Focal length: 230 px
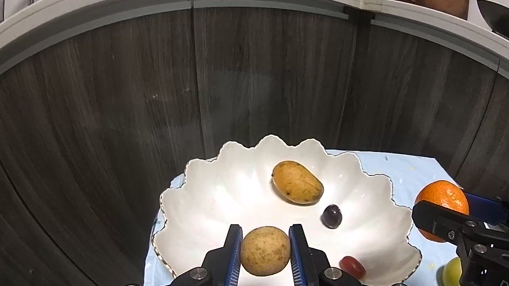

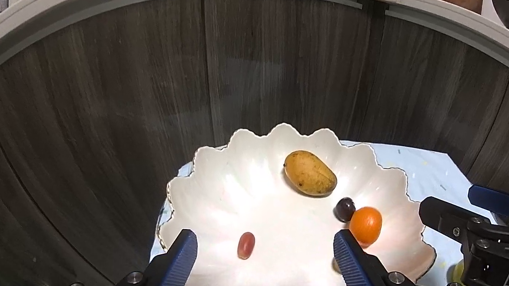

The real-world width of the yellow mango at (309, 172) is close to 5.2 centimetres.
